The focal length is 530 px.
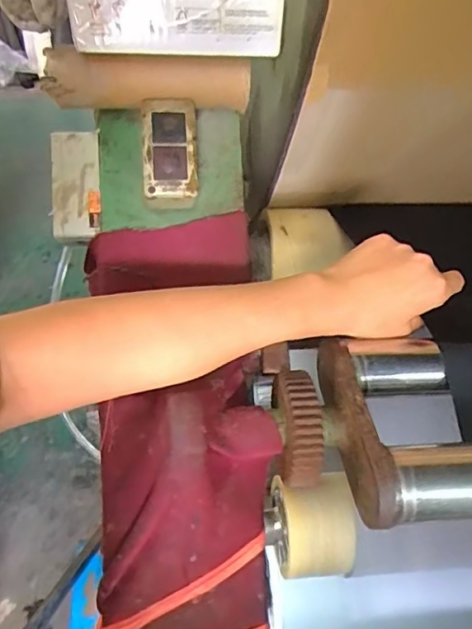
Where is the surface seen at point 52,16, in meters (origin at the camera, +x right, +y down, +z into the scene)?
(-0.132, -0.215, 0.374)

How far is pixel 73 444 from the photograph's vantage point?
160.7cm

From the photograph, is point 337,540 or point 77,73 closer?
point 77,73

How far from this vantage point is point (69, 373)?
33.5 centimetres

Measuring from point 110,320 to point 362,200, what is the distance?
0.45 meters

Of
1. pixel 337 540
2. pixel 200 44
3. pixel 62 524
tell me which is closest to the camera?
pixel 200 44

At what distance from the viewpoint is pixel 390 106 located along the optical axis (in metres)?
0.56

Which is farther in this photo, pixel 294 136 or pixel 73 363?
pixel 294 136

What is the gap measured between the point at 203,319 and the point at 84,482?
1344 millimetres

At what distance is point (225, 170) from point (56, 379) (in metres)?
0.22

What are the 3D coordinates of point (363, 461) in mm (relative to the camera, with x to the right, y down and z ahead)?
(85, 98, 355)

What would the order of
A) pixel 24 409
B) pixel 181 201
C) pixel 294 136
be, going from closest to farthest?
pixel 24 409, pixel 181 201, pixel 294 136

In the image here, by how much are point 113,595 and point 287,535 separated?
38.5cm

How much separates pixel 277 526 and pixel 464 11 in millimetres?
639

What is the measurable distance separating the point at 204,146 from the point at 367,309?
19.3 centimetres

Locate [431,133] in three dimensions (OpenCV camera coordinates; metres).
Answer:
(0.226, -0.209, 0.614)

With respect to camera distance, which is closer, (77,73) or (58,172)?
(77,73)

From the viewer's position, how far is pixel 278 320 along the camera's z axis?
15.29 inches

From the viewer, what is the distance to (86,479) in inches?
61.13

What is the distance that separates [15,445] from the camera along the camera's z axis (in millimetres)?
1598

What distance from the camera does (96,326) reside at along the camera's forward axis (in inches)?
13.53

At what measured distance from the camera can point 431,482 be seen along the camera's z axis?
13.66 inches

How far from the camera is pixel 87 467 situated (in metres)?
1.57
